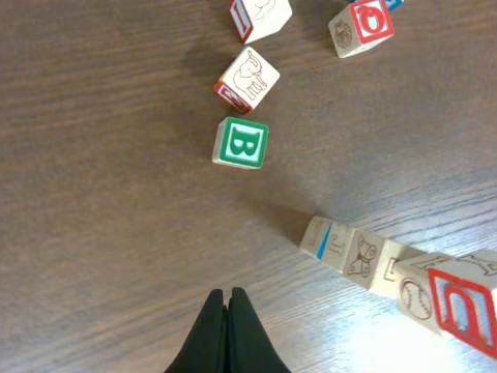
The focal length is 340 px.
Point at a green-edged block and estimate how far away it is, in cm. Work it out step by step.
Pixel: (242, 135)
Edges: (217, 138), (265, 148)
Span in the image = sqrt((265 - 217)^2 + (148 - 138)^2) = 49 px
Actual span ≈ 3.4 cm
Depth = focal length * actual span / span in the image = 340 * 3.4 / 49 = 23.6 cm
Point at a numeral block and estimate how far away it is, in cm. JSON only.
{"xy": [361, 25], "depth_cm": 24.0}
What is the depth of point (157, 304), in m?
0.248
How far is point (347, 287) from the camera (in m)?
0.279
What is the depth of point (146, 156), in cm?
24.4
